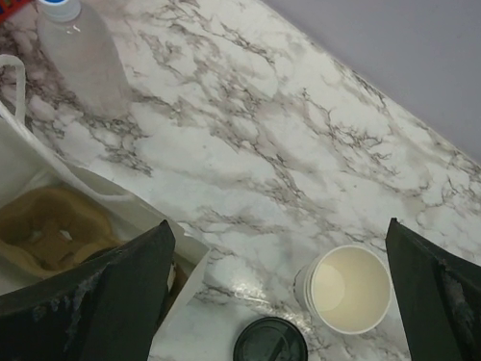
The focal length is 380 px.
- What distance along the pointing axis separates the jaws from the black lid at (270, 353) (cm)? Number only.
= 6.1
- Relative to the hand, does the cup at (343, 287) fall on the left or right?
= right
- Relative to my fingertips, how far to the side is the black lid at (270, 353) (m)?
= left: 0.023
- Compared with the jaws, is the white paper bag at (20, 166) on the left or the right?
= left
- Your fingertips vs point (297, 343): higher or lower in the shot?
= higher
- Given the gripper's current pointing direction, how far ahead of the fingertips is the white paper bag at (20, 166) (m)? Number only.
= 0.181
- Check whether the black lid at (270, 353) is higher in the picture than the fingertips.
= no
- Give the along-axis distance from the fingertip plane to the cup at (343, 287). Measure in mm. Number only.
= 129
